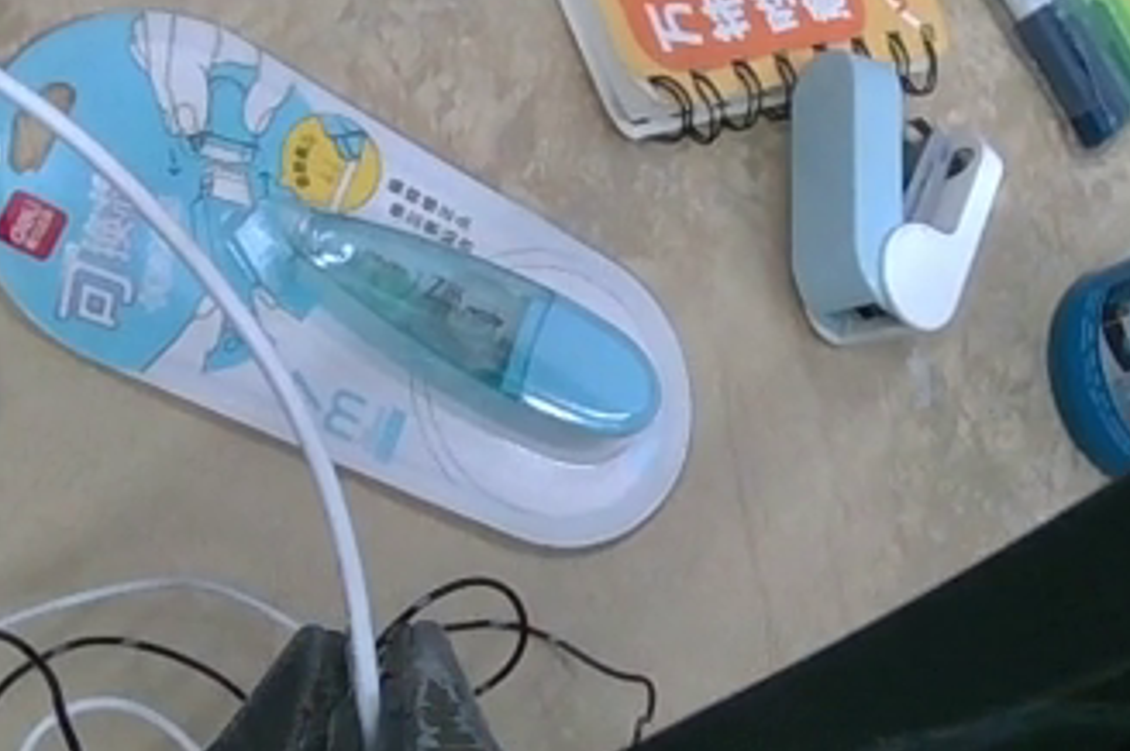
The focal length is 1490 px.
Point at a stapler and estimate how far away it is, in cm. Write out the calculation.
Pixel: (894, 194)
Edges: (894, 72), (900, 330)
Span in the image = √((900 − 894)² + (330 − 72)²) = 258 px
True span ≈ 6.3 cm
Distance from the camera = focal length × true span / span in the image = 1490 × 6.3 / 258 = 36.4 cm
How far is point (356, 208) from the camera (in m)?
0.325
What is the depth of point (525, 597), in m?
0.321
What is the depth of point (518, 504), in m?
0.322
